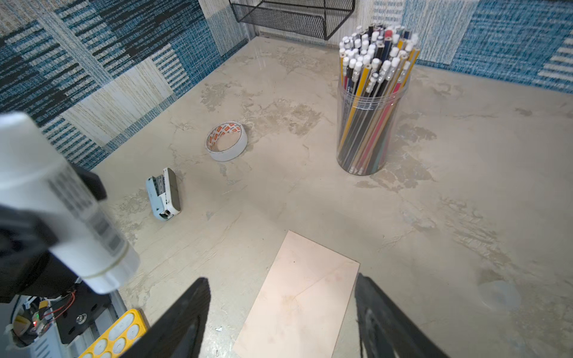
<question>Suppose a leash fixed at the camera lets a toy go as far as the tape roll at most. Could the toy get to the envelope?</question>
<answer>yes</answer>
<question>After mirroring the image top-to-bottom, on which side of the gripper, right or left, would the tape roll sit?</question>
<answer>left</answer>
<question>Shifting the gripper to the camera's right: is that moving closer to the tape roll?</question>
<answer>no</answer>
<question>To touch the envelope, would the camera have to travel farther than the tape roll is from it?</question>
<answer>no</answer>
